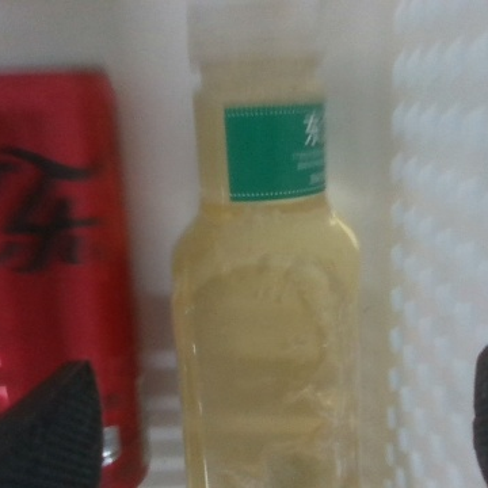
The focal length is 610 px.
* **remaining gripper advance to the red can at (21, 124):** 10.0 centimetres
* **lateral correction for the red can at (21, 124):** left
